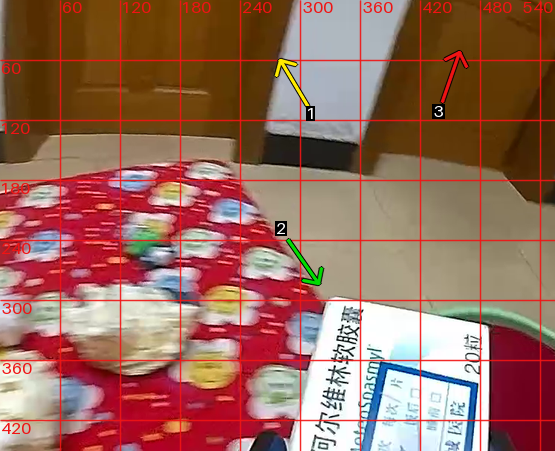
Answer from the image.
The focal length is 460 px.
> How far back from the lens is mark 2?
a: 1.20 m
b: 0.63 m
a: 1.20 m
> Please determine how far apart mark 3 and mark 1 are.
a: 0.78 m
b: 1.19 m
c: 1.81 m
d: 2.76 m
a: 0.78 m
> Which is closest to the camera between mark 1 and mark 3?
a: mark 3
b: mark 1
b: mark 1
